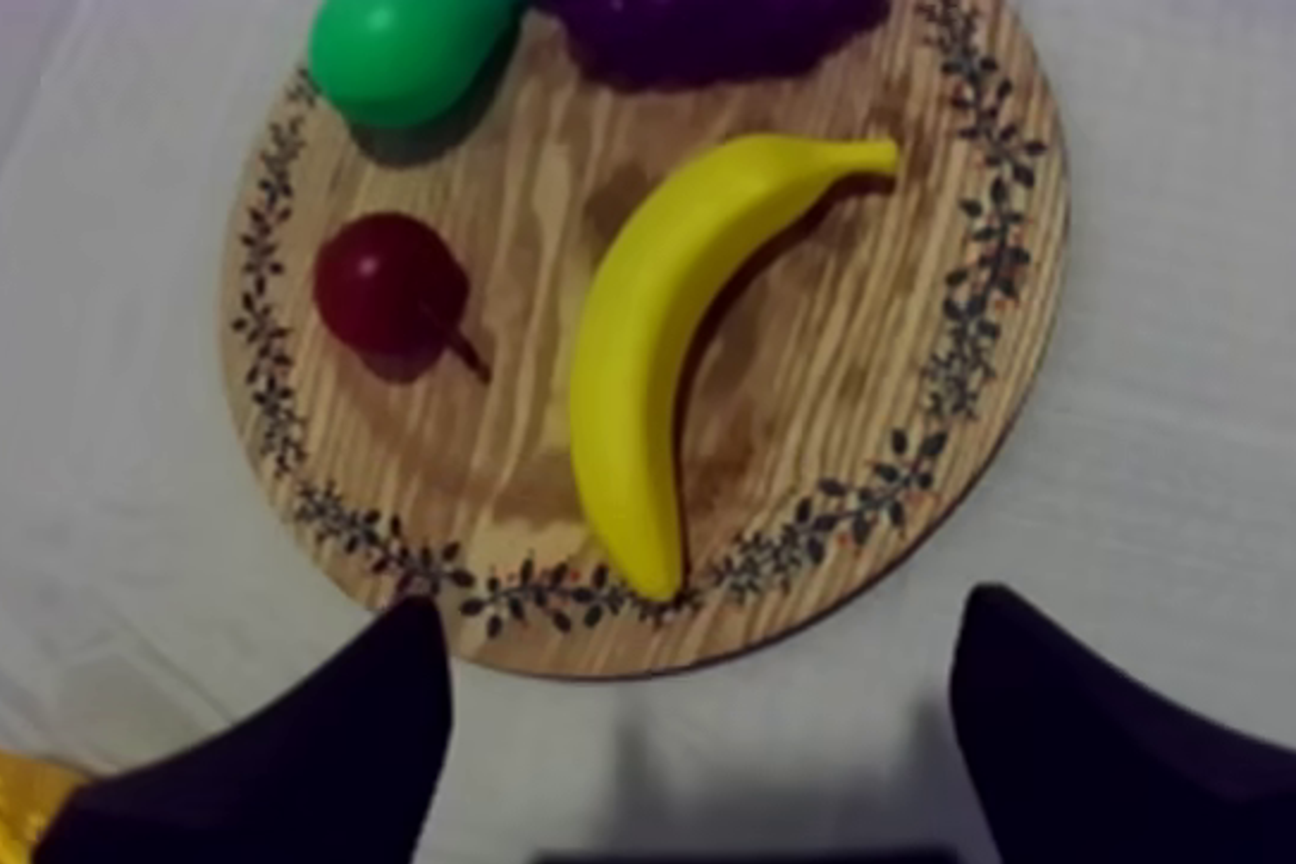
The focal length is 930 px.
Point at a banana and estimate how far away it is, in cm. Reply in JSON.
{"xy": [748, 187], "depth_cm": 27.7}
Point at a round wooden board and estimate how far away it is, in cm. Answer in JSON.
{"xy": [877, 340], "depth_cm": 28.4}
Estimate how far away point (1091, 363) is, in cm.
27.0
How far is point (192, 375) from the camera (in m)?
0.371
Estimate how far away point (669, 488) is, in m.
0.274
